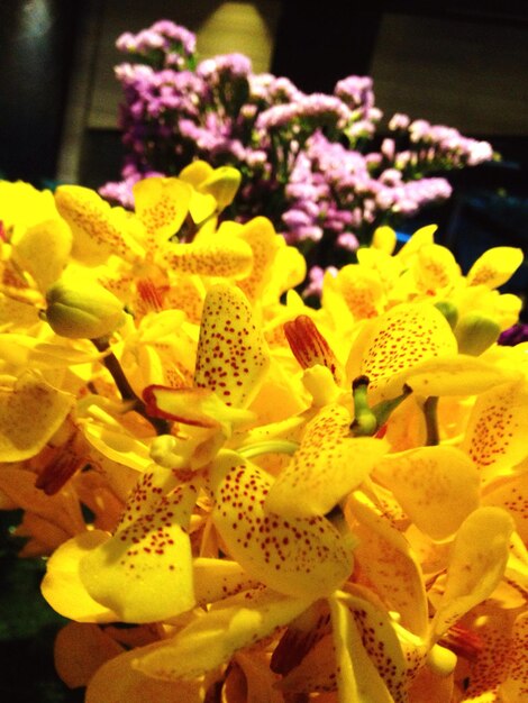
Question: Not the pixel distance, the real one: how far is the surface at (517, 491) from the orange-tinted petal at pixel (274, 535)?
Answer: 4.8 cm

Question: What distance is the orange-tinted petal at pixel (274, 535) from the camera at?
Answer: 16.8 cm

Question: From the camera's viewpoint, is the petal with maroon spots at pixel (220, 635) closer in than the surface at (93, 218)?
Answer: yes

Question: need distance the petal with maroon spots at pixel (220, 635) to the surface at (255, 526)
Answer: 1.6 cm

